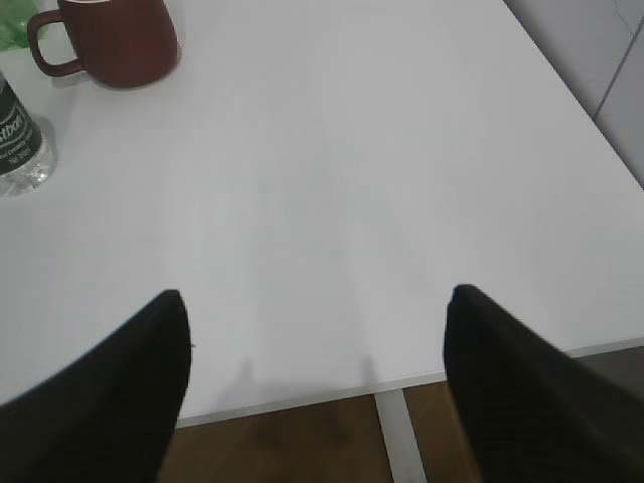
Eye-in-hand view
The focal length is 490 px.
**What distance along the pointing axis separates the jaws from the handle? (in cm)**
about 29.4 centimetres

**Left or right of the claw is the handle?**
left

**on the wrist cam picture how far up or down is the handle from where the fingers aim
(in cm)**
5.9 centimetres up

